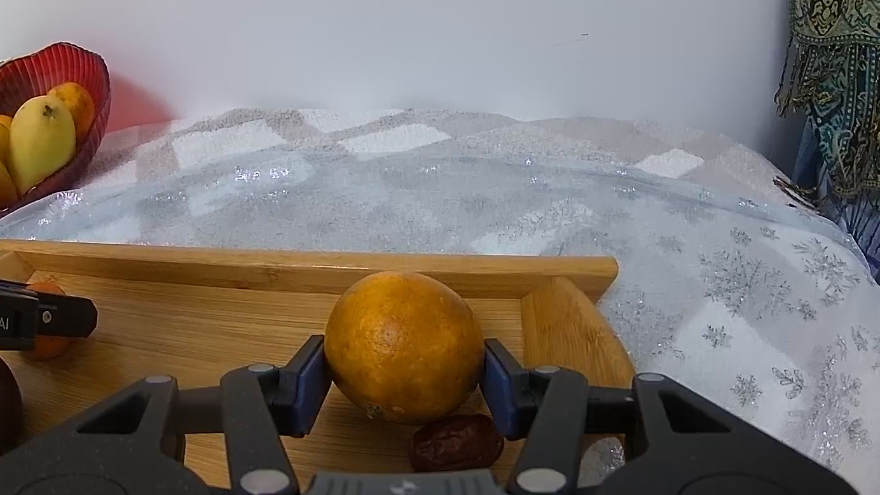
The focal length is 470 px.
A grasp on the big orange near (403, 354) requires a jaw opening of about 4 centimeters.
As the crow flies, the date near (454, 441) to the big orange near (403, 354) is 4 centimeters.
